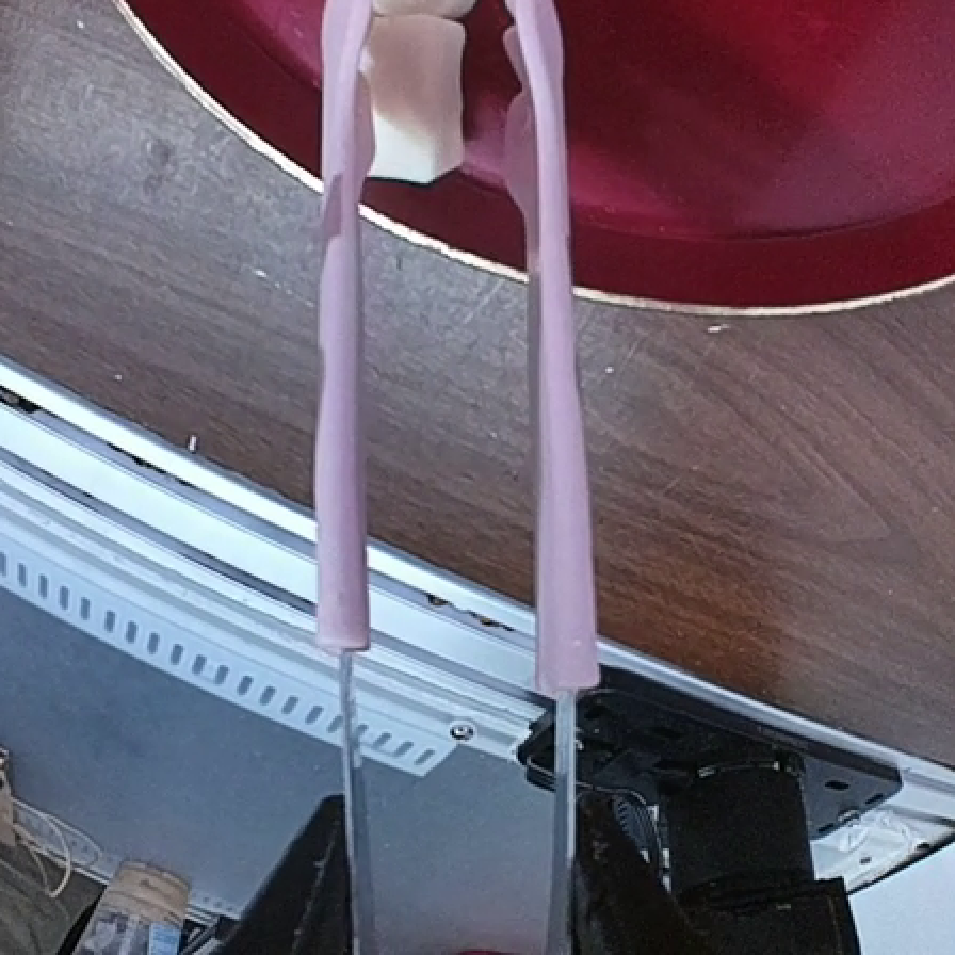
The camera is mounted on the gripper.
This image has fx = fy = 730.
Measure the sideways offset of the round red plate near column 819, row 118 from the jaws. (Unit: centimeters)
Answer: 8.8 to the right
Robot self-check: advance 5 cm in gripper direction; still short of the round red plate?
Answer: Yep
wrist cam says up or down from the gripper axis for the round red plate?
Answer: up
